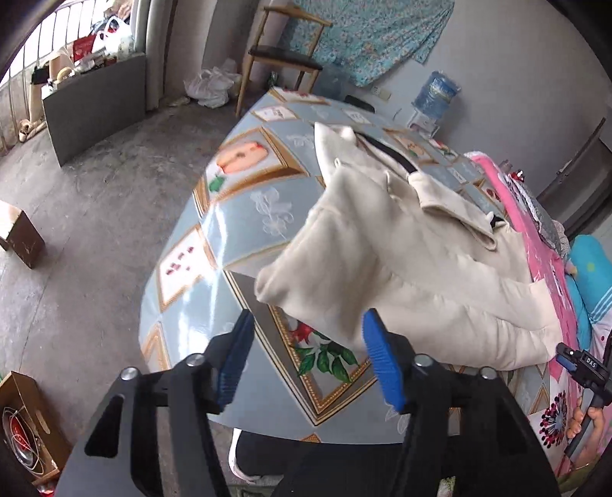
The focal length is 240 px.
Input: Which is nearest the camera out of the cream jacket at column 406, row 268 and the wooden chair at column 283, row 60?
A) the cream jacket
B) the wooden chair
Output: A
